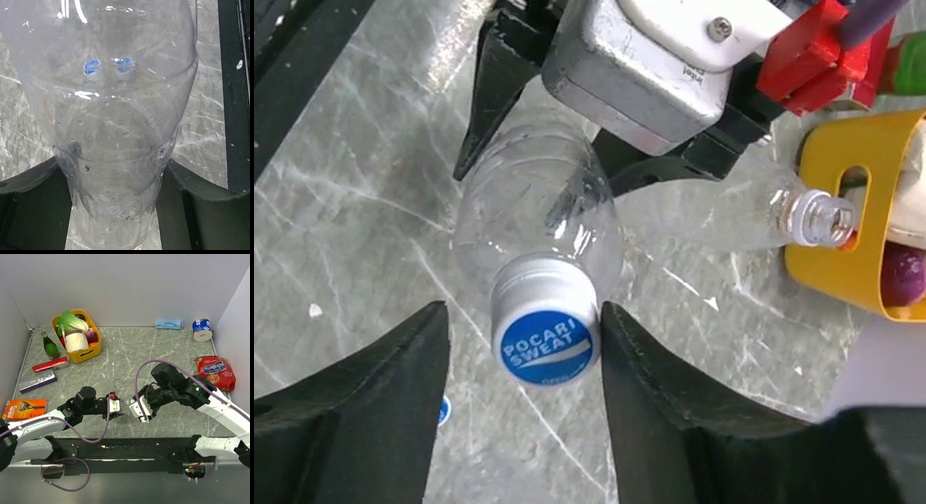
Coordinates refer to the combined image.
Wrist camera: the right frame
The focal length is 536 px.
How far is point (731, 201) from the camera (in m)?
0.317
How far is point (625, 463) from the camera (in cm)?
10.0
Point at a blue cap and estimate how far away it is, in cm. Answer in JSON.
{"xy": [545, 342], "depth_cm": 13.9}
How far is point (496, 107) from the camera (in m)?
0.220
